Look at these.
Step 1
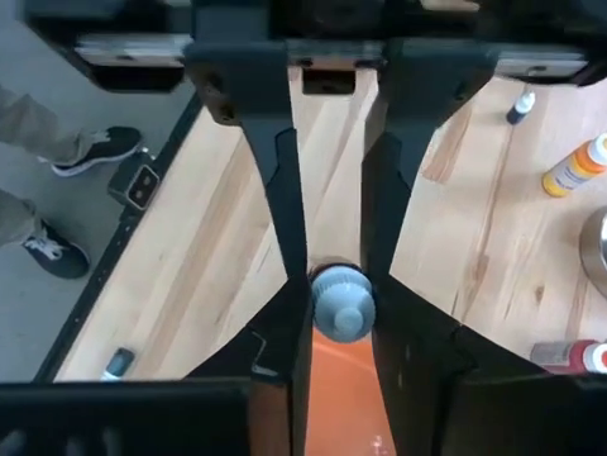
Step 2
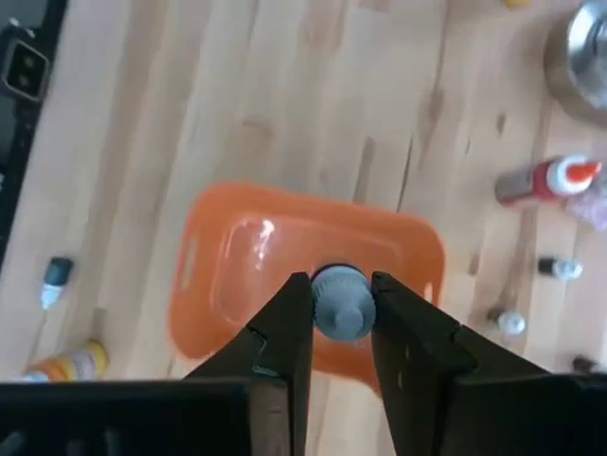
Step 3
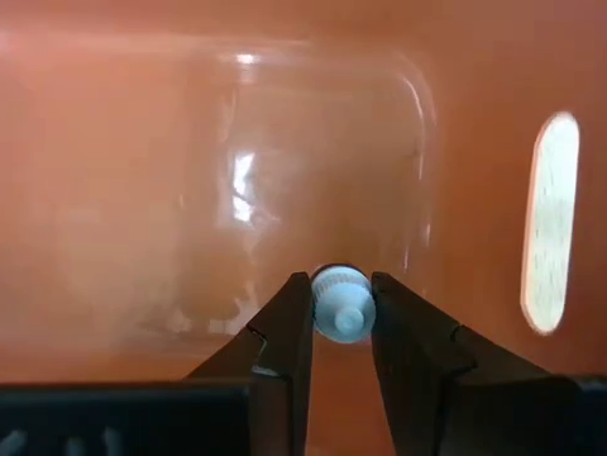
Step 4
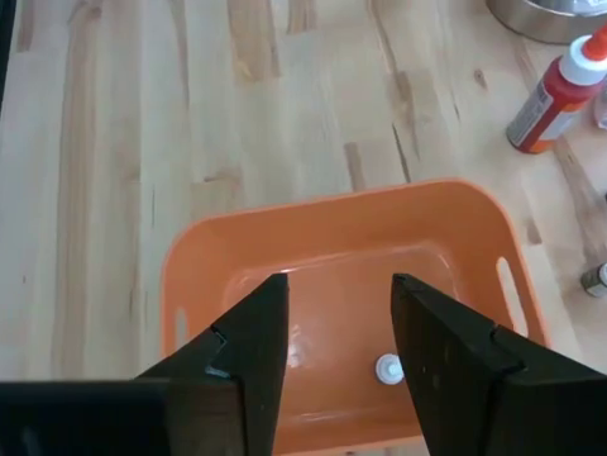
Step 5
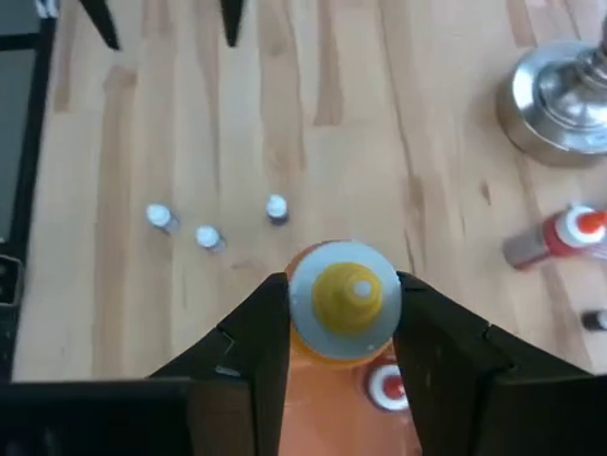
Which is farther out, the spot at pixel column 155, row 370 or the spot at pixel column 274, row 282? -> the spot at pixel column 155, row 370
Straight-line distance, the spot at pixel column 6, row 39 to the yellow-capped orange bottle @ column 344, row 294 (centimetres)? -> about 195 centimeters
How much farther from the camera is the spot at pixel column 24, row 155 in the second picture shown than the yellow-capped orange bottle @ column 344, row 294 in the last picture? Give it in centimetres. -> 31 centimeters
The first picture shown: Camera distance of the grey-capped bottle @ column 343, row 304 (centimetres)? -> about 9 centimeters
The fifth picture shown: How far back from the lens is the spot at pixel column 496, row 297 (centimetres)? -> about 37 centimeters
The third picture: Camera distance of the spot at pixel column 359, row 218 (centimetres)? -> about 15 centimeters
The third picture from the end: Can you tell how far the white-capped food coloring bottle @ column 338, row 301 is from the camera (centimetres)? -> about 9 centimeters
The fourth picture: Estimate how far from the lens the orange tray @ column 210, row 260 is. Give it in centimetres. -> about 28 centimeters
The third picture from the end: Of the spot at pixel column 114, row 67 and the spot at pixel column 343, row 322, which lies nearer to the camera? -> the spot at pixel column 343, row 322
